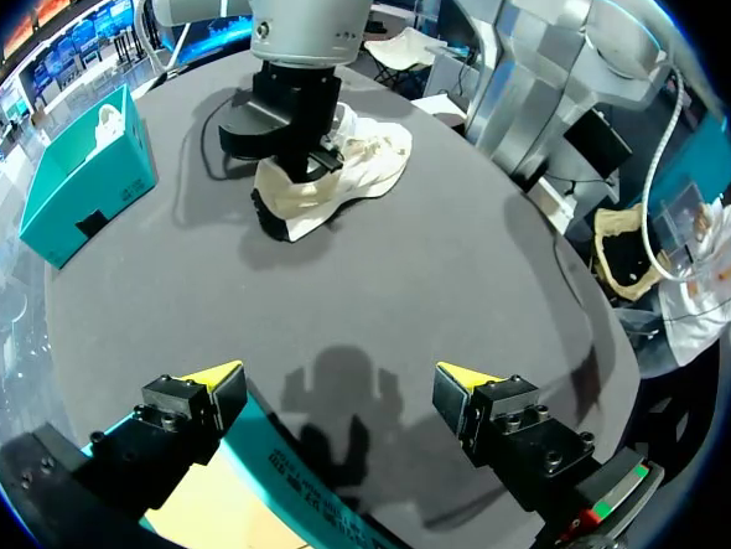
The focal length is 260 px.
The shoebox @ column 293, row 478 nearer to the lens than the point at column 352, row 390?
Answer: Yes
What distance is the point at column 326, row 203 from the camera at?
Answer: It's roughly 341 mm from the lens.
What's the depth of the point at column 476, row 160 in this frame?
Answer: About 490 mm from the camera.
